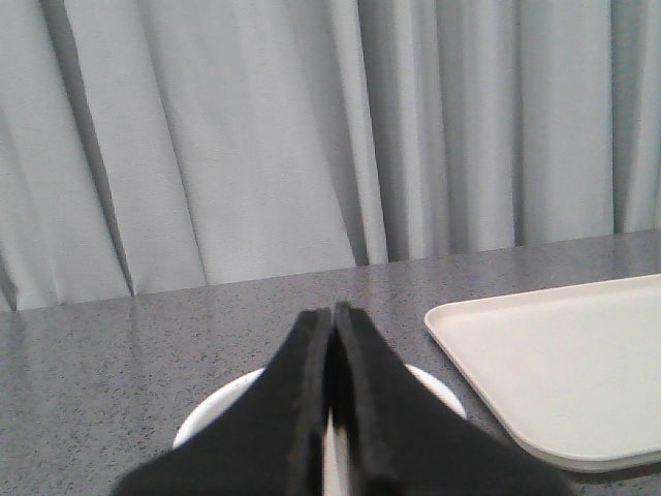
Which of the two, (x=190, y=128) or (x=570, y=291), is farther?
(x=190, y=128)

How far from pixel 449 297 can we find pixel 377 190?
193mm

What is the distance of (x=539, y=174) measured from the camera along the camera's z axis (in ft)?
2.264

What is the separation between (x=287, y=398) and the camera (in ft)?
0.253

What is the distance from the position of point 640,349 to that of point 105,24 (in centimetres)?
58.5

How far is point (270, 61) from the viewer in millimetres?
590

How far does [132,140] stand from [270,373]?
548 millimetres

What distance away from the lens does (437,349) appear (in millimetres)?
397

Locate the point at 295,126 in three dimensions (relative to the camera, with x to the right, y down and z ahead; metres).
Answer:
(-0.043, -0.118, 0.609)

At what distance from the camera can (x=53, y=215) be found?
1.923ft

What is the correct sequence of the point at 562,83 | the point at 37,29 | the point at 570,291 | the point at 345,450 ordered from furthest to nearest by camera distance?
the point at 562,83, the point at 37,29, the point at 570,291, the point at 345,450

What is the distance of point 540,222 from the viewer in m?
0.703

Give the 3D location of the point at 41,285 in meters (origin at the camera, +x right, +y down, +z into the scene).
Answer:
(-0.346, 0.072, 0.611)

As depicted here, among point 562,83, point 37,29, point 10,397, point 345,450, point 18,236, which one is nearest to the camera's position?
point 345,450

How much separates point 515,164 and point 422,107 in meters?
0.155

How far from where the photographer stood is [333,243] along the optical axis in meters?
0.645

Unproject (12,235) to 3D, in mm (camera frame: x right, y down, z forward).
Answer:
(-372, 12, 597)

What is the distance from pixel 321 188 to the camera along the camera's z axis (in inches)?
24.85

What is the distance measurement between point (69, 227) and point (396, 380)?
59.9 cm

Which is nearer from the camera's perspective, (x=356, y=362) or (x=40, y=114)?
(x=356, y=362)

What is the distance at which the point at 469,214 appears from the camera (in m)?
0.685

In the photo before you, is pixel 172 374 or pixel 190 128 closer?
pixel 172 374

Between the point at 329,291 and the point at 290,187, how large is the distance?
0.477 feet
